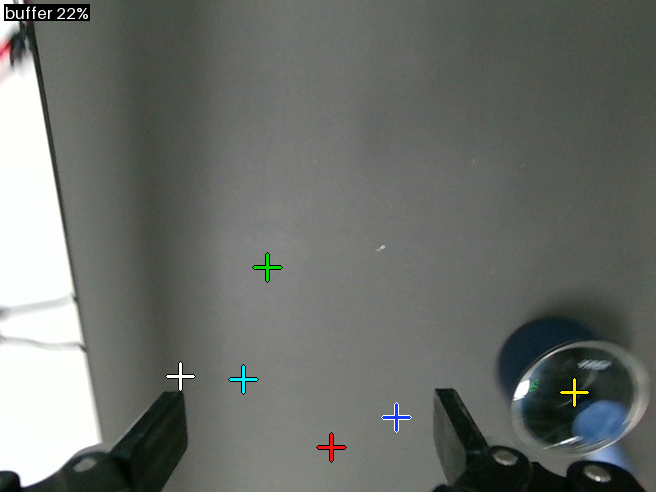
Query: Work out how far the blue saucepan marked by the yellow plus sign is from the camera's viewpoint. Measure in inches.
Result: 22.4in
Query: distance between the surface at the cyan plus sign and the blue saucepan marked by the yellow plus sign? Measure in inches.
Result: 18.5in
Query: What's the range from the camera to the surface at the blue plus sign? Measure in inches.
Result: 25.4in
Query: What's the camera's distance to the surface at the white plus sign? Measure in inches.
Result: 25.0in
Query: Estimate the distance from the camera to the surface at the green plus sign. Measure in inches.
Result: 23.1in
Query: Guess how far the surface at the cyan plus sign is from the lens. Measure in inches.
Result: 24.9in
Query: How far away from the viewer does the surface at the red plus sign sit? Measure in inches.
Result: 26.0in
